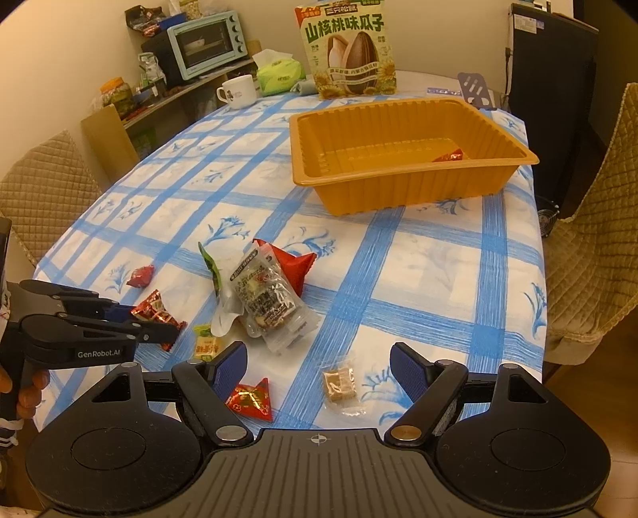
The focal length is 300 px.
the point at (526,426) depth value: 5.0 centimetres
line length the point at (243,179) to the point at (353,76): 40.0 centimetres
nearer the camera, the point at (154,362) or the point at (132,151): The point at (154,362)
lens-to-point at (353,76) distance: 57.5 centimetres
depth reading for the point at (309,240): 31.2 centimetres
